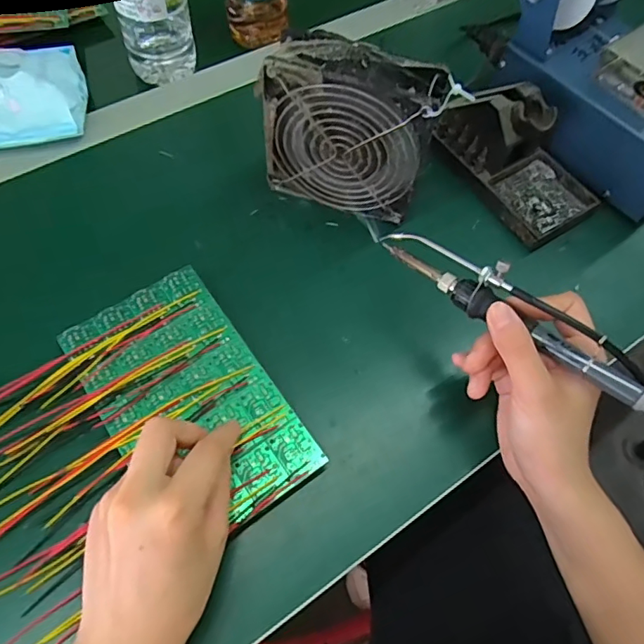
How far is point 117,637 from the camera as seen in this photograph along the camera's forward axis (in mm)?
243

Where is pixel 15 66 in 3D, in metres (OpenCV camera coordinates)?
(-0.259, -0.217, 0.437)

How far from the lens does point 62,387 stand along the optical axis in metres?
0.339

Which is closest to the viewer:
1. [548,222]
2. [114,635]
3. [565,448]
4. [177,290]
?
[114,635]

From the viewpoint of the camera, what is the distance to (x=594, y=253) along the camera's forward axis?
1.417 feet

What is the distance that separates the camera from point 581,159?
17.57 inches

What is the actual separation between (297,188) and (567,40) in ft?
0.882

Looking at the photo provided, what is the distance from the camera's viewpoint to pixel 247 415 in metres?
0.334

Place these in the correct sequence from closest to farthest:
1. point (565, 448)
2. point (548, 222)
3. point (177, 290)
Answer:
point (565, 448), point (177, 290), point (548, 222)

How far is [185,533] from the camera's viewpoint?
245 millimetres

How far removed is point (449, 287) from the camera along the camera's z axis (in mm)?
331

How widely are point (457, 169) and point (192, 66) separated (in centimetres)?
28.2

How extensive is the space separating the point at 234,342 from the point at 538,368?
194 millimetres

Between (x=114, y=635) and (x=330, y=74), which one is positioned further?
(x=330, y=74)

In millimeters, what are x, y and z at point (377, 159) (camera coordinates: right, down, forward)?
(40, -118, 373)

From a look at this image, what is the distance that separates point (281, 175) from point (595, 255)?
26.9 centimetres

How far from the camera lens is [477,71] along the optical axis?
1.621 ft

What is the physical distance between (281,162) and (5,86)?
247mm

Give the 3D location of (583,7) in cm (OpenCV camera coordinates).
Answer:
(20.8, -25.0, 40.9)

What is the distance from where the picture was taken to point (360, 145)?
0.369 m

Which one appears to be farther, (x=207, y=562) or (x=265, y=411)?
(x=265, y=411)

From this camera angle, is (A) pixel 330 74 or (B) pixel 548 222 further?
(B) pixel 548 222

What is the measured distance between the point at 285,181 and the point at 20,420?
25.9 cm
